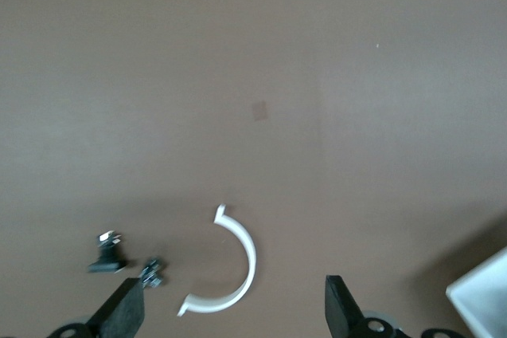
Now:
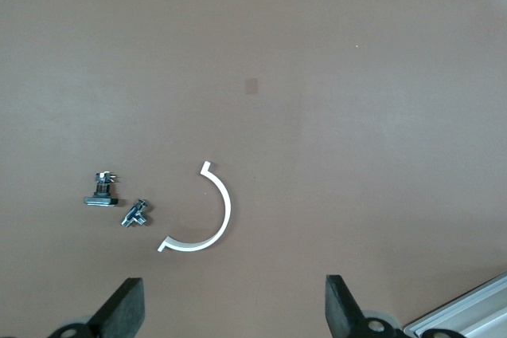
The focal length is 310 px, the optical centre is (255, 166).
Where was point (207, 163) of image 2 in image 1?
[220, 208]
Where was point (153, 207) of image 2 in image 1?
[167, 264]
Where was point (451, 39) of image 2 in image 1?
[490, 19]
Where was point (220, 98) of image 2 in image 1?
[226, 130]
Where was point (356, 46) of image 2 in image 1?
[376, 46]
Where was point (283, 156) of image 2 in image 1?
[308, 186]
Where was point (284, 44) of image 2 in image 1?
[291, 56]
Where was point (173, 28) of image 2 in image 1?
[159, 57]
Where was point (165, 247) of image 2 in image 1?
[187, 310]
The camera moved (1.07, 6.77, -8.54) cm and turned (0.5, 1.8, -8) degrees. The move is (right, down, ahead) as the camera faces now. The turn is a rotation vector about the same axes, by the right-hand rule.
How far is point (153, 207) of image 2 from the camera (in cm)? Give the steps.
Same point in image 1: (167, 264)
Lens distortion: small
Without the rotation = (167, 264) rotated by (-0.5, -1.8, 8) degrees = (143, 254)
Parallax in y = 254 - 207 = 47 px
Pixels from centre = 254 - 166 = 88 px
Depth = (focal length * move down - pixels from centre * move ahead) / parallax = (310 * 6.77 - 88 * (-8.54)) / 47 = (2098.7 - (-751.52)) / 47 = 2850.22 / 47 = 60.6 cm
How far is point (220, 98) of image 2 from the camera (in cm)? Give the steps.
Same point in image 1: (226, 130)
Lens distortion: small
Without the rotation = (226, 130) rotated by (-0.5, -1.8, 8) degrees = (221, 128)
Parallax in y = 128 - 98 = 30 px
Pixels from centre = 128 - 166 = -38 px
Depth = (focal length * move down - pixels from centre * move ahead) / parallax = (310 * 6.77 - (-38) * (-8.54)) / 30 = (2098.7 - 324.52) / 30 = 1774.18 / 30 = 59.1 cm
